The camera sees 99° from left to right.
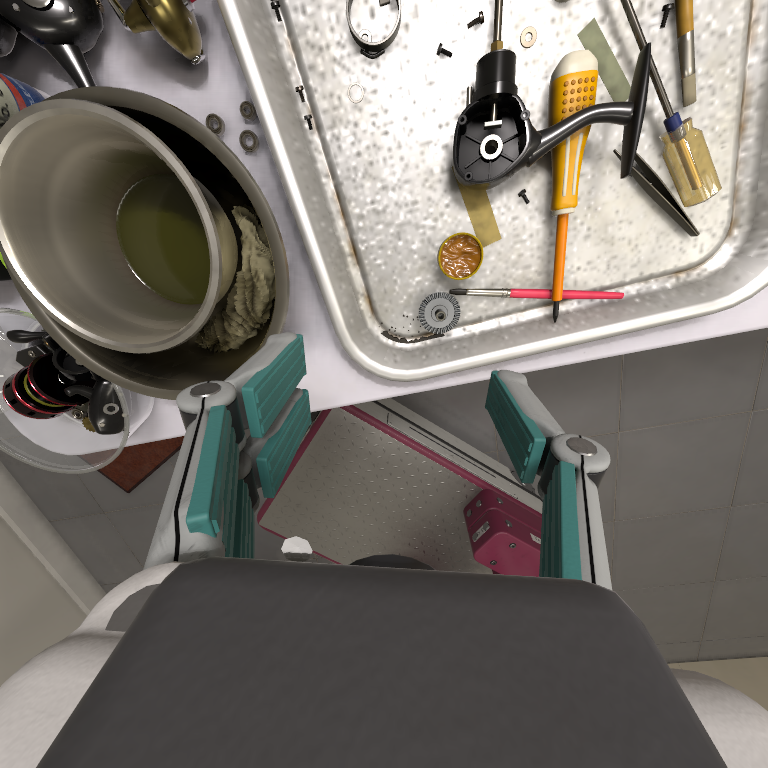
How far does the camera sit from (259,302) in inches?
8.99

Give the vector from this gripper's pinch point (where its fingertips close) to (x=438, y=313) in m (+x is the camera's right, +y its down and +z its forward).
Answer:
(0.032, -0.055, 0.091)

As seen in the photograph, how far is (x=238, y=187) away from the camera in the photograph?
0.220 metres

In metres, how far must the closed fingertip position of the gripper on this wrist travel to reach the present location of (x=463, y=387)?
0.975

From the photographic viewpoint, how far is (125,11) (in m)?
0.177

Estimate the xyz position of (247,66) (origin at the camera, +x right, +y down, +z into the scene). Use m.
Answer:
(-0.076, -0.177, 0.183)

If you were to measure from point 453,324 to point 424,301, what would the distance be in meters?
0.027

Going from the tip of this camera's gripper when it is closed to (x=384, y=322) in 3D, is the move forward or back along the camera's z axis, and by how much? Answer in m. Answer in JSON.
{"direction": "forward", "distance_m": 0.122}

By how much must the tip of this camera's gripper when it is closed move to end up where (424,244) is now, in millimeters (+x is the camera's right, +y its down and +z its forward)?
(24, -105, 99)

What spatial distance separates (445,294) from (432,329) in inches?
1.03

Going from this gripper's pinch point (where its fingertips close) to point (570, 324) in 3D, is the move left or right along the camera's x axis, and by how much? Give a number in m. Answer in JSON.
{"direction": "right", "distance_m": 0.130}

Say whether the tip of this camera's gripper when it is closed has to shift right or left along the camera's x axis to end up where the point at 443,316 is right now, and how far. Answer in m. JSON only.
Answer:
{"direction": "right", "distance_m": 0.036}

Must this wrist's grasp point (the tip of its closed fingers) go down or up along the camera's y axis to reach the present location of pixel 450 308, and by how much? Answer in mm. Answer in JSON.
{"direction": "up", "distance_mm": 60}

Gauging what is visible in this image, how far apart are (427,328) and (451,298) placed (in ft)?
0.086

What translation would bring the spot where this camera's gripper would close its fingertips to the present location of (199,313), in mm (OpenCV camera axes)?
(-110, -47, 54)

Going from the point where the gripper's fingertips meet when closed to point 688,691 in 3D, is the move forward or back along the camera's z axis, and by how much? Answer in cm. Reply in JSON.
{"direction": "back", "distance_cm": 9.9}

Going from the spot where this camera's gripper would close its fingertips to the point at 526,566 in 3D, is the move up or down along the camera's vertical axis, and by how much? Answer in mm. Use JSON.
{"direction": "down", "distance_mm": 453}

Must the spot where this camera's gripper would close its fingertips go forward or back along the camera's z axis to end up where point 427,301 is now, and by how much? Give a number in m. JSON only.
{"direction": "forward", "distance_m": 0.097}

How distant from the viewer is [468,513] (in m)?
0.920

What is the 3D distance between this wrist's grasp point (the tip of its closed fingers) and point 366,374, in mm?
145
